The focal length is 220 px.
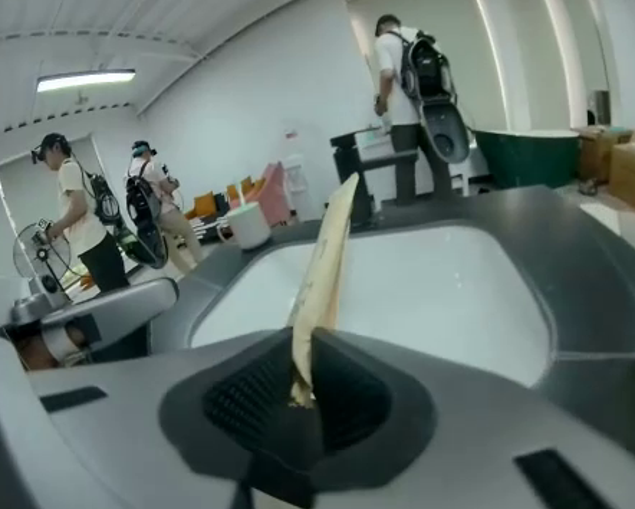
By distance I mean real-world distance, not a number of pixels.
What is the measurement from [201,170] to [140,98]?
1931 millimetres

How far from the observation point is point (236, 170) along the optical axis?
9.922ft

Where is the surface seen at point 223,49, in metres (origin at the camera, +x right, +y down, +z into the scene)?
(-1.305, -2.801, 2.035)

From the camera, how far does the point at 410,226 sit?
0.38m

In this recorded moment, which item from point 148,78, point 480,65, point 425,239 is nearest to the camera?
point 425,239

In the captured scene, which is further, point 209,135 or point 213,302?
point 209,135

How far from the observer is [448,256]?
0.31m

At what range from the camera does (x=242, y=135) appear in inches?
106.42

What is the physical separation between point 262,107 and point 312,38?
1.10 meters

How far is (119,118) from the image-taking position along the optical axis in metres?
2.54

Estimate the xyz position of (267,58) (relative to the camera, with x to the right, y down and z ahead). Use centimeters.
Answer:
(-61.9, -246.9, 202.9)

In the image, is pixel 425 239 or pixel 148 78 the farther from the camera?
pixel 148 78

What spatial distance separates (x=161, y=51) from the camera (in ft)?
5.06

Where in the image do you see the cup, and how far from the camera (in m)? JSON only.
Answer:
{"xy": [250, 227], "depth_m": 0.472}

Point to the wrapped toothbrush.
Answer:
(323, 271)

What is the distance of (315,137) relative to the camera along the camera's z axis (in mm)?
2485

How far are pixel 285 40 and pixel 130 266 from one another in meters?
4.25

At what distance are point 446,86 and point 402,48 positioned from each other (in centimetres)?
40.7

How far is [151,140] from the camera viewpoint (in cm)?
312.1
